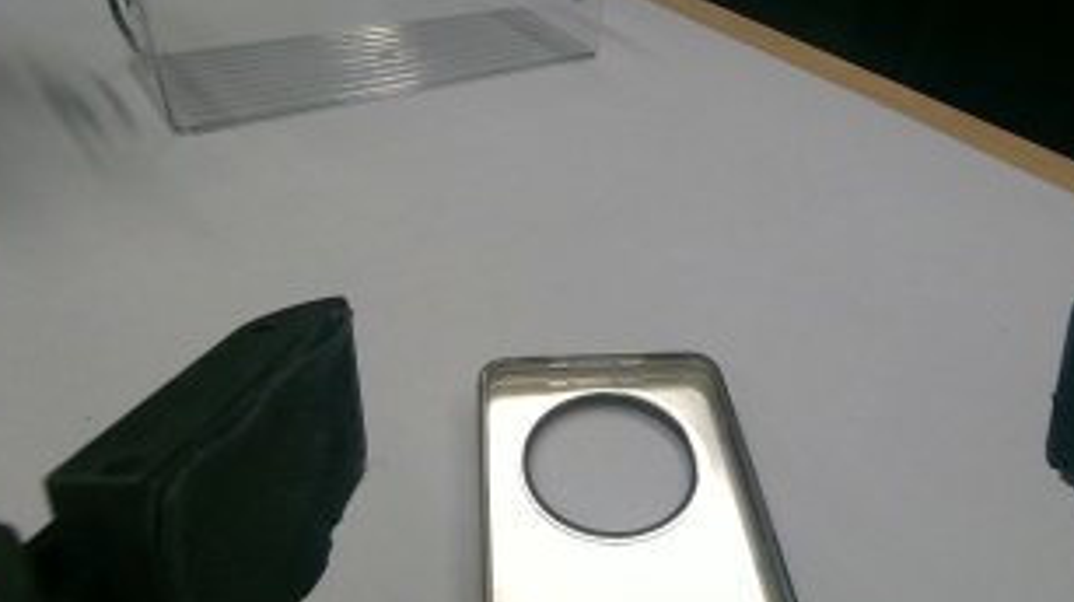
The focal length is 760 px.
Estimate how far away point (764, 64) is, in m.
0.519
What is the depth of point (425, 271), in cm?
29.7
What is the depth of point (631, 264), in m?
0.319
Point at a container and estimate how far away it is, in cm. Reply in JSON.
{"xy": [295, 8], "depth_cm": 36.1}
